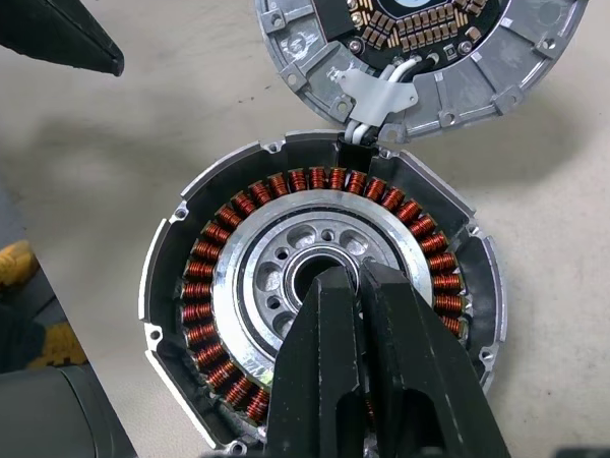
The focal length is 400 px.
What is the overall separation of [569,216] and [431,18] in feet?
0.28

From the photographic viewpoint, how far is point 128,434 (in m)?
0.12

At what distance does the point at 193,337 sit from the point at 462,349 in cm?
6.9

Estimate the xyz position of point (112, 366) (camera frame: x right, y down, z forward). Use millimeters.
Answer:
(-61, 44, 126)

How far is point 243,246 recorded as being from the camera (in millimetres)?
110

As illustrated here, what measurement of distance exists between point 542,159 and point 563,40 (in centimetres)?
5.5

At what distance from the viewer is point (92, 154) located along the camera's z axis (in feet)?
0.51

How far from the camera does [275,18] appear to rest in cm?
11.6

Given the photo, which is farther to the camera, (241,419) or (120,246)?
(120,246)

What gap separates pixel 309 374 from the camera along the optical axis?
0.06 m

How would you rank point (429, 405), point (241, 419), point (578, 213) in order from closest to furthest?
point (429, 405), point (241, 419), point (578, 213)

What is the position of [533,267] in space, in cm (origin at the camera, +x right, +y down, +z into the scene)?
(7.8, 1.3, 13.4)

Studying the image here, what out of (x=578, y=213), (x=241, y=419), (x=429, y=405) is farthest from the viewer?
(x=578, y=213)

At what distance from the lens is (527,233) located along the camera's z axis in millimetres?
139

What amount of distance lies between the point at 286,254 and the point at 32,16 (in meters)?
0.09

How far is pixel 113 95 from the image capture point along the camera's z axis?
0.552 feet

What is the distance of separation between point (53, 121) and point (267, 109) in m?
0.09

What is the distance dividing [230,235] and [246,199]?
12mm

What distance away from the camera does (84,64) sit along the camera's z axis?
0.11m

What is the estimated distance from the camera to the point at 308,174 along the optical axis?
0.400 feet

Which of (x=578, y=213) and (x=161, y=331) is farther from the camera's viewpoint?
(x=578, y=213)

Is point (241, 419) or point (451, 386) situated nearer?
point (451, 386)

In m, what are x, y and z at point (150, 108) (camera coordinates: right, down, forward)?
(-0.063, -0.049, 0.165)
